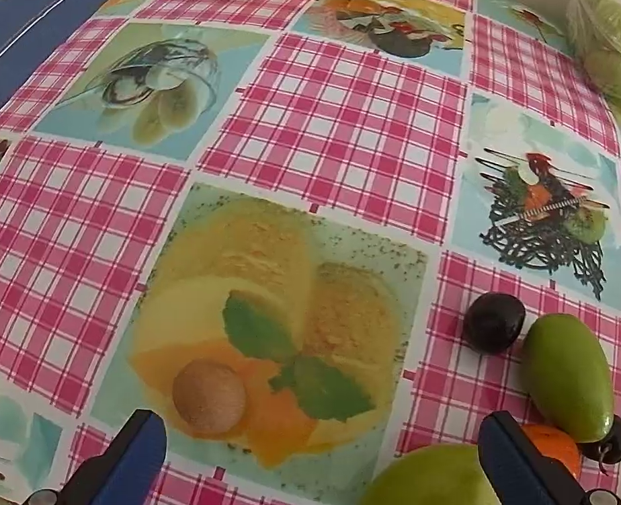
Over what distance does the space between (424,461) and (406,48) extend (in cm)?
24.6

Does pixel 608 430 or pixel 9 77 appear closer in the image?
pixel 608 430

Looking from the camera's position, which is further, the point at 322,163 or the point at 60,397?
the point at 322,163

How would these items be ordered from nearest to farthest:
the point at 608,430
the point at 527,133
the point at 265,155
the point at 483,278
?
1. the point at 608,430
2. the point at 483,278
3. the point at 265,155
4. the point at 527,133

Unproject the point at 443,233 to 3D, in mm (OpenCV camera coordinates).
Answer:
(62, -10, 187)

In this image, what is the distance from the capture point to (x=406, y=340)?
0.534 ft

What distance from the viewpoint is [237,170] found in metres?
0.194

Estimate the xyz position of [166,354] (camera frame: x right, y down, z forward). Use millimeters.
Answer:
(-58, 39, 154)

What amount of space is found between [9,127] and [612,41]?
1.386 feet

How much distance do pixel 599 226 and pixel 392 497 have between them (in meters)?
0.194

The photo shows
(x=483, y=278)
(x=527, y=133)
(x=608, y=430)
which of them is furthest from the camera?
(x=527, y=133)

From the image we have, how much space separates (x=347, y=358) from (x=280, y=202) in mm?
76

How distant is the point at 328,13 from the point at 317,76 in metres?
0.078

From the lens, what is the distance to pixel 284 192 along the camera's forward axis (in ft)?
0.621

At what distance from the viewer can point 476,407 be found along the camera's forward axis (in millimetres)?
152

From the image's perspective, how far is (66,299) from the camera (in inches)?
6.31

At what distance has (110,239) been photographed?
0.575ft

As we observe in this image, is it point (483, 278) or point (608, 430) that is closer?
point (608, 430)

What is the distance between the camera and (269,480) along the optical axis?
0.441ft

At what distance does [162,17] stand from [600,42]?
1.086ft

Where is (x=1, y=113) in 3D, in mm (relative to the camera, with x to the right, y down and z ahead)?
(-210, -102, 213)

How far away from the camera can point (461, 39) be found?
26.5 cm

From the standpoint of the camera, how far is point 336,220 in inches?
7.26
